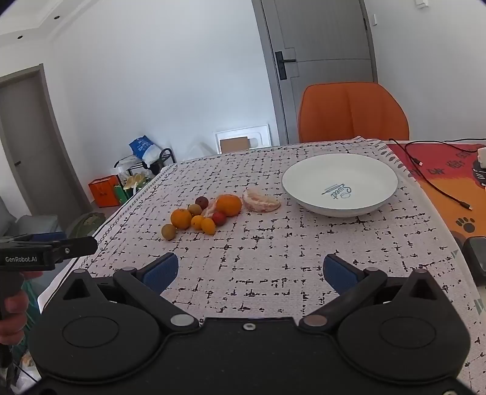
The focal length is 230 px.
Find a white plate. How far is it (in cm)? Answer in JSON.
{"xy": [331, 184], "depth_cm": 41.1}
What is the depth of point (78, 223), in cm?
220.3
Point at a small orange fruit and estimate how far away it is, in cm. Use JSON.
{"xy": [181, 217], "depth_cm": 38.0}
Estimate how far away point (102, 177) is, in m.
2.339
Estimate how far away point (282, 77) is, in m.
1.583
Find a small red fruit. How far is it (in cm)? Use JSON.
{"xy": [218, 217], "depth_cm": 37.2}
